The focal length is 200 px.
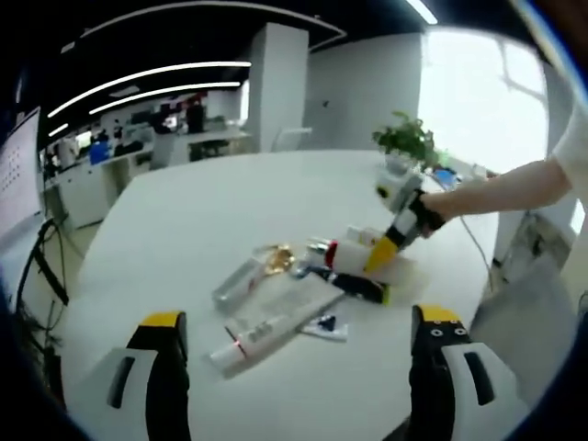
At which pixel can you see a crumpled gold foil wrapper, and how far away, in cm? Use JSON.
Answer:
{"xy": [277, 256], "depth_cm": 32.9}

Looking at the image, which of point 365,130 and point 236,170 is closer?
point 236,170

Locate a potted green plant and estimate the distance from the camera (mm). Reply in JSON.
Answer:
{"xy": [406, 140], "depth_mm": 819}

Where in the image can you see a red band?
(248,338)

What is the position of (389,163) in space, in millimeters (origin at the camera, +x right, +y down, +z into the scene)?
(152, -96, 295)

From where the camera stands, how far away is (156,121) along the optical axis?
3060mm

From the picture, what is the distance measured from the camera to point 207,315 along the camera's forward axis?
215 mm

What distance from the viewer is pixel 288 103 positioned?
8.695ft

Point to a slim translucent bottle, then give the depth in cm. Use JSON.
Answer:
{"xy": [237, 283], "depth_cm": 23.8}

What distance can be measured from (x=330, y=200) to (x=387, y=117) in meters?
2.493

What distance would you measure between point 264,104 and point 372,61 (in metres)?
1.806

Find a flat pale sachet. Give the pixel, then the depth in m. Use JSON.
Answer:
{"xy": [291, 302], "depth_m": 0.225}

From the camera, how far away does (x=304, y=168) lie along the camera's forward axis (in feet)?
2.811

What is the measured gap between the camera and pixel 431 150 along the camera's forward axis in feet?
2.674

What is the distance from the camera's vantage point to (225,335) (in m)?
0.194

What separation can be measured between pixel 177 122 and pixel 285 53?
2792 millimetres

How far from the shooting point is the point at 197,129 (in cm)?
296.6

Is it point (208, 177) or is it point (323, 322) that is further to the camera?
point (208, 177)

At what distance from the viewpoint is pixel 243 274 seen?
9.92 inches

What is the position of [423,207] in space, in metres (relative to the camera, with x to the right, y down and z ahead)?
(0.183, -0.019, 0.246)

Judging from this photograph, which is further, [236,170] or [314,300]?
[236,170]

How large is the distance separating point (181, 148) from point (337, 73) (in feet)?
9.058
